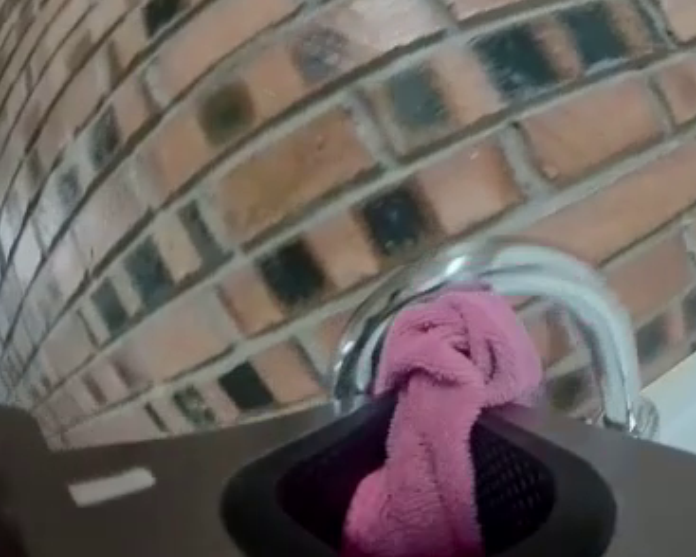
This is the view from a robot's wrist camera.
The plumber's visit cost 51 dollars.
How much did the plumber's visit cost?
51 dollars
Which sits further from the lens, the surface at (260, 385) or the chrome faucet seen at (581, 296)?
the surface at (260, 385)
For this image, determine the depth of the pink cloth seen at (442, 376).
about 8.7 cm
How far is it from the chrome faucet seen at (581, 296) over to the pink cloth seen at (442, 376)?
about 6.3 cm
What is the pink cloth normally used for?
Wiping and cleaning
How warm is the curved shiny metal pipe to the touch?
The photo can't show how warm the metal pipe is.
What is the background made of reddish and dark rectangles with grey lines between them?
A brick wall
